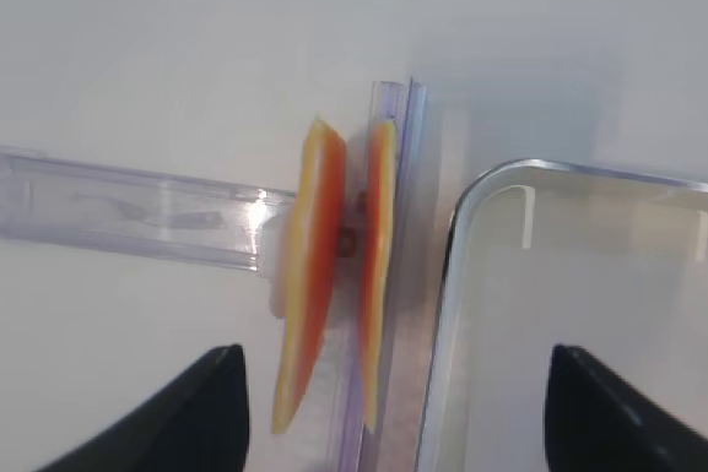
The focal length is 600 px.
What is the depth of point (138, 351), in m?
0.261
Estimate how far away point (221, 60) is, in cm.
24.7
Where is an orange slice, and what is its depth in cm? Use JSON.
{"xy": [314, 217], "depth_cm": 15.5}
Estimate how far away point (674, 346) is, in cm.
26.2
